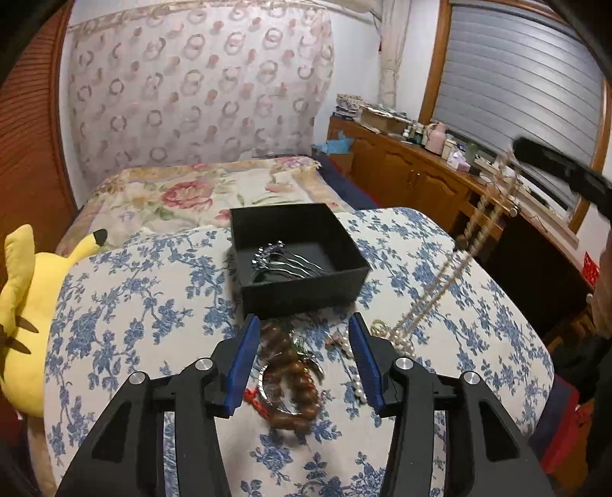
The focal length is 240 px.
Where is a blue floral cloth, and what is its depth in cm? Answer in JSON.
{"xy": [153, 304], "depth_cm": 21.8}
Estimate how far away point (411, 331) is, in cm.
24.1
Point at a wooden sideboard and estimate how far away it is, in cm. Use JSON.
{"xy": [383, 159], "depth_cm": 157.4}
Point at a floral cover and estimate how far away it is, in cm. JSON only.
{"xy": [175, 199], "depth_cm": 90.7}
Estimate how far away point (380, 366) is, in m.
0.077
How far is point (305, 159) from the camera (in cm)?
139.7
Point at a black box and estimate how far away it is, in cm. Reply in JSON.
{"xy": [309, 230], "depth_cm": 32.3}
